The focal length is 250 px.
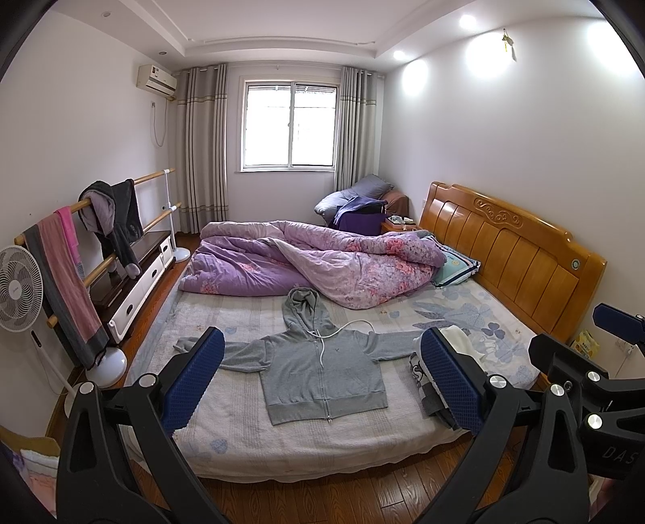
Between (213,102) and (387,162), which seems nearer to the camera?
(213,102)

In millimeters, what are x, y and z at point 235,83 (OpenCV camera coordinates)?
(-1189, -2449, 2626)

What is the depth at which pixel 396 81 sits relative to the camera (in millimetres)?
2623

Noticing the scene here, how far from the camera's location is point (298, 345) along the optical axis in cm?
98.3

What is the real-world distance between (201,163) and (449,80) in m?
3.108

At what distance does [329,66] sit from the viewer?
9.038 ft

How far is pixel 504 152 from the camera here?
1273mm

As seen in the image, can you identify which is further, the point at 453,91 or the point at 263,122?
the point at 263,122

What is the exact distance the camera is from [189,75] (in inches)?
88.96

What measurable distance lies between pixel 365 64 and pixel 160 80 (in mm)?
2638

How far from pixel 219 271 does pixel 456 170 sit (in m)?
2.047

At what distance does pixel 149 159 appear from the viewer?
2215 millimetres

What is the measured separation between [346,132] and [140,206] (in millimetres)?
2810

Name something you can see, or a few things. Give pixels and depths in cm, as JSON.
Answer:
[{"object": "bed", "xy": [250, 431], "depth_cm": 60.7}, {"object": "grey zip hoodie", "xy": [321, 365], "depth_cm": 89.1}, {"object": "crumpled purple quilt", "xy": [319, 262], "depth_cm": 138.7}]

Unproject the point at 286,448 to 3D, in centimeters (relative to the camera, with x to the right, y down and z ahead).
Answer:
(-10.4, 55.1, 57.1)

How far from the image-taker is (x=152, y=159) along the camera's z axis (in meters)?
2.294

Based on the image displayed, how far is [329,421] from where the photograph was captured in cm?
66.9

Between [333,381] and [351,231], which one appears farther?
[351,231]
